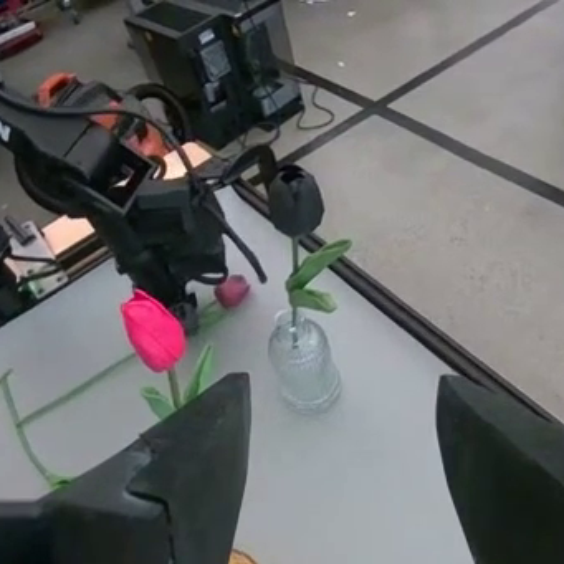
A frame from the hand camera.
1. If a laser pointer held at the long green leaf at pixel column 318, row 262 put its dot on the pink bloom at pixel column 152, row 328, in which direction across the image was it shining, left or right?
Left
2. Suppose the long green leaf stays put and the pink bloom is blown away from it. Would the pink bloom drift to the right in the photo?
No
